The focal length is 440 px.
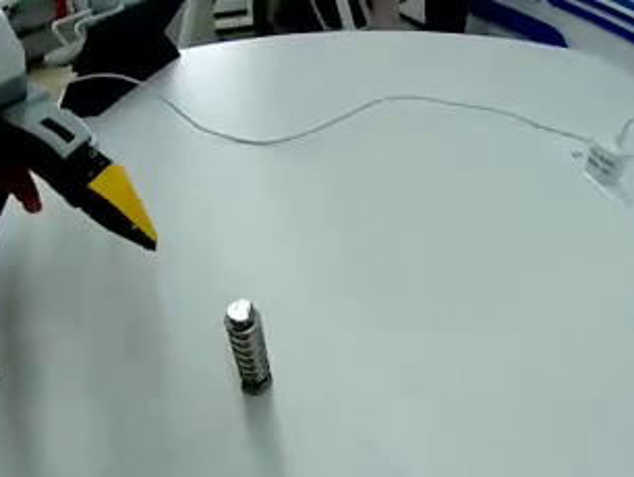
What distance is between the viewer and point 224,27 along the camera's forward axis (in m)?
3.739

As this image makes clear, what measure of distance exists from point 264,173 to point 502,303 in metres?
0.217

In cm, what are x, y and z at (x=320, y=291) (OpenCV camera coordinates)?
(0.2, 3.2, 26.5)

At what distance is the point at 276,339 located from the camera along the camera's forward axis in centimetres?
23.8

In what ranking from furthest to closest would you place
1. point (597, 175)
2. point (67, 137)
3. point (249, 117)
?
point (249, 117) > point (597, 175) > point (67, 137)

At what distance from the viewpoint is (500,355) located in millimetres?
227

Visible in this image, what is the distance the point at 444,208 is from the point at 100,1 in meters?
2.754

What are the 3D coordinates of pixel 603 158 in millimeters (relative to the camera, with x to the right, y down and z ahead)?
(280, -92, 364)

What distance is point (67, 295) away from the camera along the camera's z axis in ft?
0.867

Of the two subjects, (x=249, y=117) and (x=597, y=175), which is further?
(x=249, y=117)

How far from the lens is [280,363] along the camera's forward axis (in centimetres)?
22.5

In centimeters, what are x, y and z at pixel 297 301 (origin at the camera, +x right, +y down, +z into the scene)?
(-1.2, 3.7, 25.8)

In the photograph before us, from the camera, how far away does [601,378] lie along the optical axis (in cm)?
21.1

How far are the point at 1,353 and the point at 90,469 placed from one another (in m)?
0.116

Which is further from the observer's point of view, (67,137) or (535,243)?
(535,243)

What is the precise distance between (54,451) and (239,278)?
15.4cm

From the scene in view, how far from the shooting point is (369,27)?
2.377 meters

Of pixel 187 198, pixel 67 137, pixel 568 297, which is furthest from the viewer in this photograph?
pixel 187 198

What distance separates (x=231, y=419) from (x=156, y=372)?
2.09 inches

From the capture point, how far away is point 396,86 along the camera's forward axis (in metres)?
0.530

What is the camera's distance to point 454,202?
33.8 centimetres

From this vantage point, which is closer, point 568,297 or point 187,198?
point 568,297

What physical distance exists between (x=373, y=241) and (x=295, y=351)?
10.4cm
